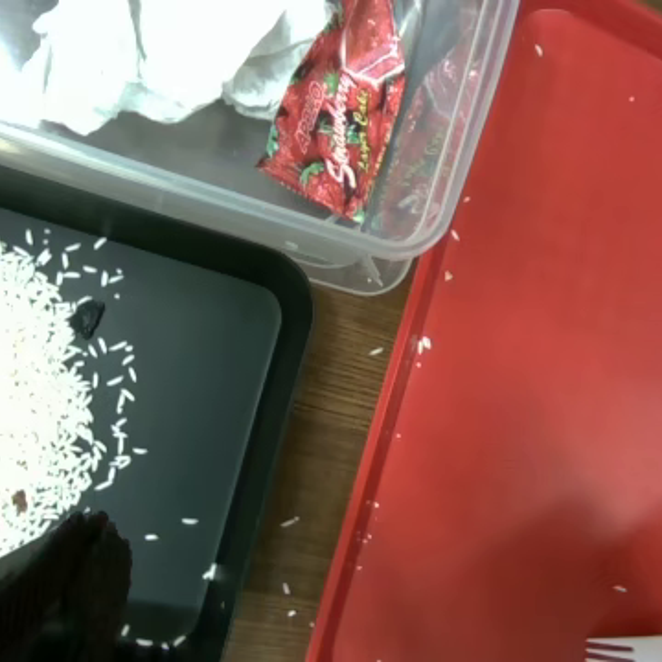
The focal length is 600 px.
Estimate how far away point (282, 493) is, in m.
0.28
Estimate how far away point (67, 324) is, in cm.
24.9
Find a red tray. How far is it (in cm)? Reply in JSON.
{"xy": [646, 296], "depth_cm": 33.7}
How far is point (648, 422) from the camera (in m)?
0.34
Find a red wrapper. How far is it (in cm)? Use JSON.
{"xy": [341, 103], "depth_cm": 27.3}
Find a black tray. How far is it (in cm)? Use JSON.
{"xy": [214, 311], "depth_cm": 26.8}
